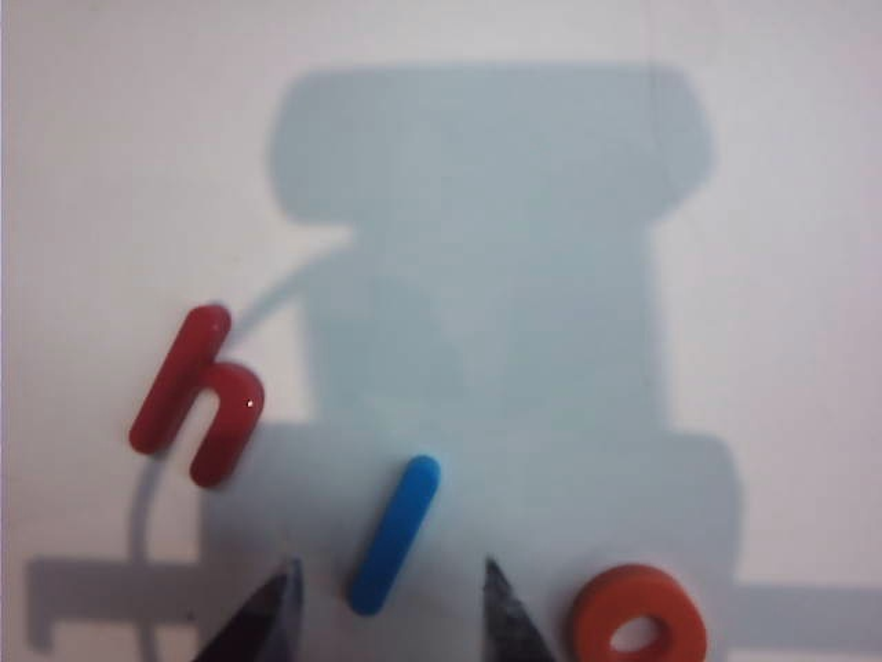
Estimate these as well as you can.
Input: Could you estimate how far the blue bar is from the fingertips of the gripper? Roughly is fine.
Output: 3 centimeters
